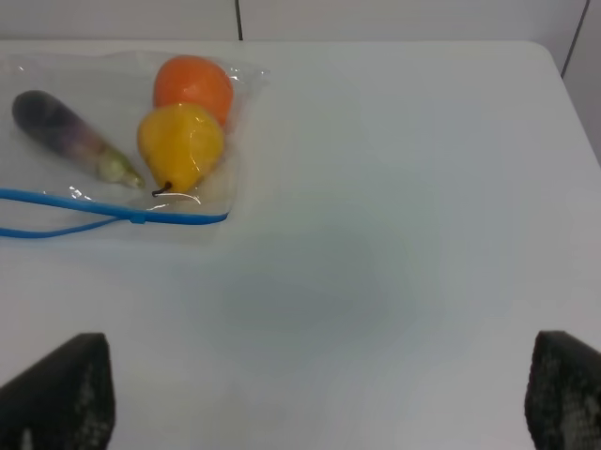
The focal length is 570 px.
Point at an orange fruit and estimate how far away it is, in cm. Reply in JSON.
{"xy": [189, 79], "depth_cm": 51.5}
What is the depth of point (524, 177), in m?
0.53
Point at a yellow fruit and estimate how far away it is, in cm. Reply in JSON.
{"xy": [180, 136], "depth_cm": 47.5}
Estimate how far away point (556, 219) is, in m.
0.49
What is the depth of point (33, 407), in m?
0.09
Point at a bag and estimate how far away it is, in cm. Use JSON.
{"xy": [107, 89], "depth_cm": 62.4}
